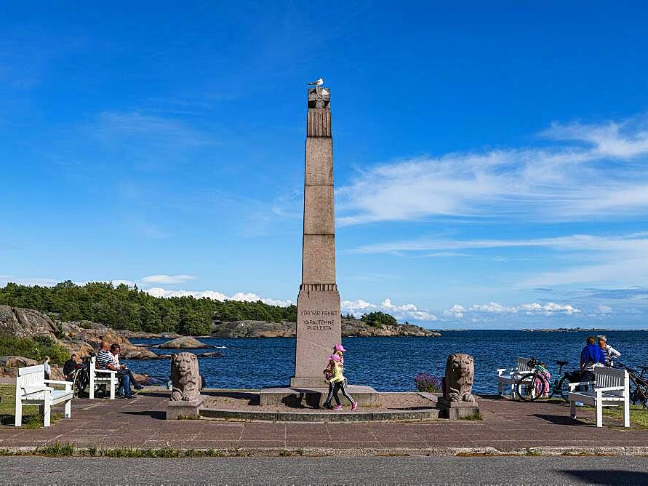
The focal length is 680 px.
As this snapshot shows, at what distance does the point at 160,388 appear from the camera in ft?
63.4

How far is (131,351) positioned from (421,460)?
62866 mm

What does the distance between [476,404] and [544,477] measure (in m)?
4.67

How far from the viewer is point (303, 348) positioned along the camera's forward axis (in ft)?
48.3

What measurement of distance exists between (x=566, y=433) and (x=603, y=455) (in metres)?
1.65

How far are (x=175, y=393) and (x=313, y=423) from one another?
2.61m

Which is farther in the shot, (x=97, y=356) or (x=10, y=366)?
(x=10, y=366)

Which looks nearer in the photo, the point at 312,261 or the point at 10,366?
the point at 312,261

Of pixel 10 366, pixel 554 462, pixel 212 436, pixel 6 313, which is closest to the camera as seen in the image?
pixel 554 462

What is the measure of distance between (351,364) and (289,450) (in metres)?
44.3

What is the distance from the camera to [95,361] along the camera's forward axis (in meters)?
16.3

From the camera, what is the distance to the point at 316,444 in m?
9.54

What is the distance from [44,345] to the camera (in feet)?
118

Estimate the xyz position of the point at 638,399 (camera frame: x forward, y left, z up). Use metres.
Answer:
(14.66, -6.78, -3.36)

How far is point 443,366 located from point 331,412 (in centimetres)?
3916

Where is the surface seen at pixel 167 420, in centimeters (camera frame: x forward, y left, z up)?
(1190, 274, -310)

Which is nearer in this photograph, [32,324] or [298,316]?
[298,316]

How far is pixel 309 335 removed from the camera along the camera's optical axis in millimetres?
14719

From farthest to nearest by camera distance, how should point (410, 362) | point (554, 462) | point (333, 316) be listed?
1. point (410, 362)
2. point (333, 316)
3. point (554, 462)

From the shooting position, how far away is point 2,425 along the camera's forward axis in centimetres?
1087

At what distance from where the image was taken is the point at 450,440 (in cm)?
999

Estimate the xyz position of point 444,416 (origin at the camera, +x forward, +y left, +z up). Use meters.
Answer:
(12.32, -2.18, -3.14)

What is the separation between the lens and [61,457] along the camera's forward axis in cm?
876
